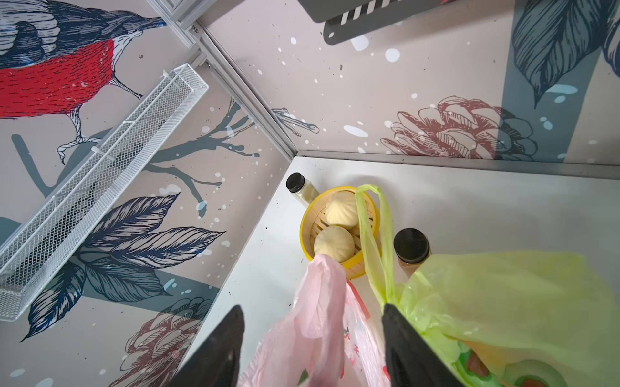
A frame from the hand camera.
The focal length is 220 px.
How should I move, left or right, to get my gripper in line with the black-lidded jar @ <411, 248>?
right
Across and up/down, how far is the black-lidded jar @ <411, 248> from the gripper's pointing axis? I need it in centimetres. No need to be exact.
right by 13, then down by 10
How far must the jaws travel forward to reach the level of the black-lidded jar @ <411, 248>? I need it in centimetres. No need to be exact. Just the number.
17
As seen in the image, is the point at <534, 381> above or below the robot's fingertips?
below
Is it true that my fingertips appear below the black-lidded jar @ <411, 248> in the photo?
yes
